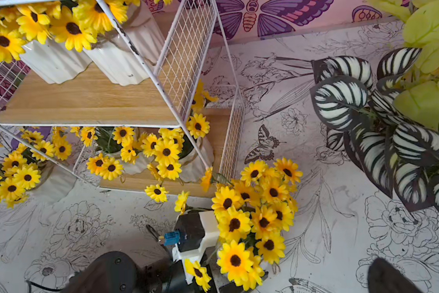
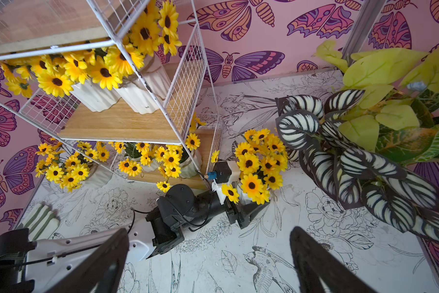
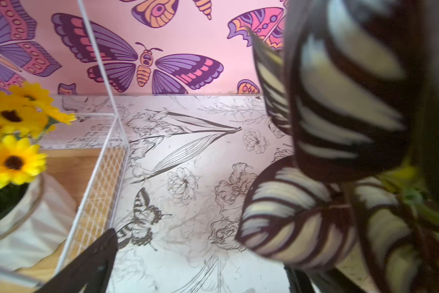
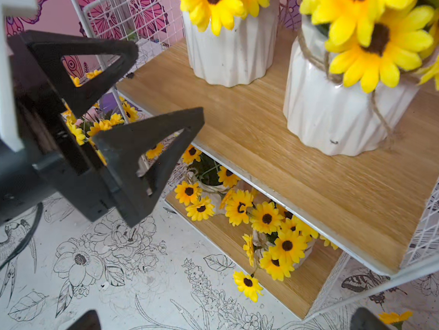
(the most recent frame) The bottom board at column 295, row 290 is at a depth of 0.38m.
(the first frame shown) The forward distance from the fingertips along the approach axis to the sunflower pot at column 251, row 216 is 0.18m.
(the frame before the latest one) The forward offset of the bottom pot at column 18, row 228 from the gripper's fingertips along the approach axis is 0.04m.
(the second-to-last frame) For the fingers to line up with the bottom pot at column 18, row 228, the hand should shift 0.17m left.
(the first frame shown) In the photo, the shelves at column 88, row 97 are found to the left of the gripper.
